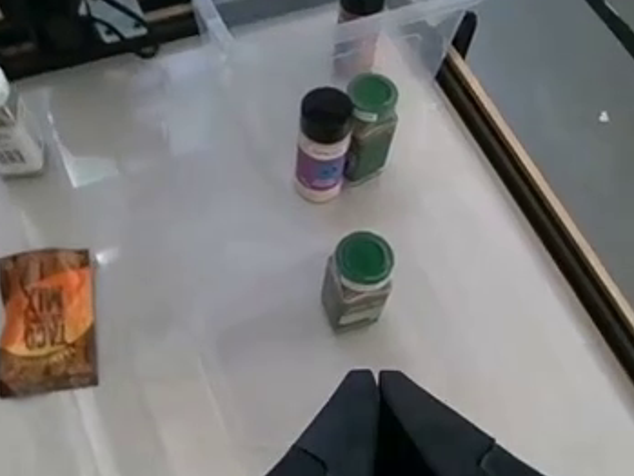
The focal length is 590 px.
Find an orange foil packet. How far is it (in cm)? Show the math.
Pixel: (46, 275)
Edge pixels: (41, 251), (48, 391)
Size in pixels = sqrt((48 - 41)**2 + (391 - 251)**2) = 140 px
Actual size ~ 12.4 cm
Depth = focal length * actual size / size in pixels = 590 * 12.4 / 140 = 52.3 cm
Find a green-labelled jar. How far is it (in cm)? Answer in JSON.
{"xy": [373, 91], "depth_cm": 51.1}
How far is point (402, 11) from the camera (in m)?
0.500
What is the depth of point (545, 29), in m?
1.935
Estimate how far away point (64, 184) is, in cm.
56.8
